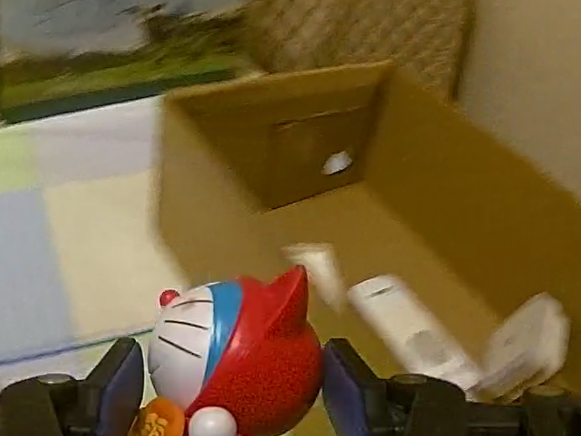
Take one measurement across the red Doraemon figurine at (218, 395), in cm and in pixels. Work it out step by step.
Actual size ~ 3.6 cm
Edges: (151, 375), (300, 419)
Apparent size = sqrt((300 - 151)**2 + (419 - 375)**2) = 155 px
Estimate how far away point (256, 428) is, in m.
0.135
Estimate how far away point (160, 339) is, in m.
0.142
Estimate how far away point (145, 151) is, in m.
0.590
